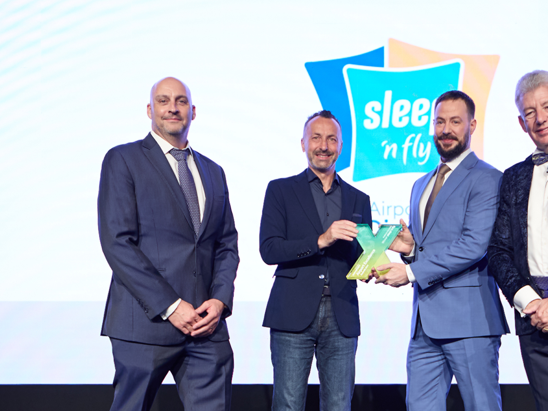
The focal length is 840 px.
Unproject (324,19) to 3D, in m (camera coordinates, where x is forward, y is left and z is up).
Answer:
(4.09, -0.25, 0.88)

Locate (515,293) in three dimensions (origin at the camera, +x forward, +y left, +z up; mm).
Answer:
(2660, -789, -285)

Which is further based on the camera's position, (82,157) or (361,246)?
(82,157)

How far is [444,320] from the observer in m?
2.99

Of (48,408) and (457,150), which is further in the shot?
(48,408)

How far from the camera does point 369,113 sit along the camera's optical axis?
3.99 m

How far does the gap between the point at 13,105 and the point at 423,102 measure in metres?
1.93

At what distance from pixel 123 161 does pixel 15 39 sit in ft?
5.23

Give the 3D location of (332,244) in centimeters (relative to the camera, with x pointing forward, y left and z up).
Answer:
(322, -23, -15)

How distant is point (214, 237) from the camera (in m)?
3.12

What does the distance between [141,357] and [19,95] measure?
186 cm

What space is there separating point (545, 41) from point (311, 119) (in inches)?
55.0

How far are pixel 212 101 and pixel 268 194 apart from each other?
3.11ft

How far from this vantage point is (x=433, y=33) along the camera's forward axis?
399cm

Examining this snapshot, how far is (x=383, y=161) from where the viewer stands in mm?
3969

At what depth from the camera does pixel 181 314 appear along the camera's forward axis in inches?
112

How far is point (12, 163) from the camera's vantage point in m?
4.20

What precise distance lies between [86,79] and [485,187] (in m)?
2.10

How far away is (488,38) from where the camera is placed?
395cm

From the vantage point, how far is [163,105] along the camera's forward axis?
3040 millimetres

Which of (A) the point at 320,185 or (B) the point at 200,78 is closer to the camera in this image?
(A) the point at 320,185
